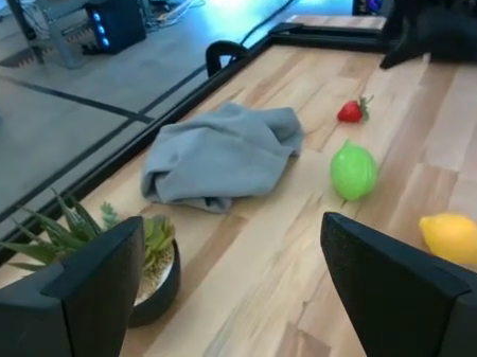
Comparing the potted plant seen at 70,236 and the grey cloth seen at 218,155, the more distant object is the grey cloth.
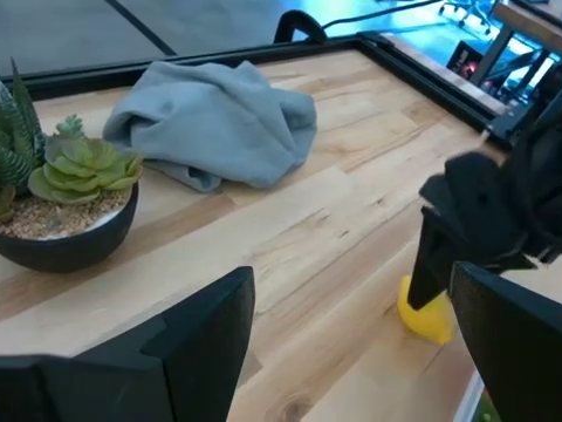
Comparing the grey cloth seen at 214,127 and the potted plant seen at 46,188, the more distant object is the grey cloth.
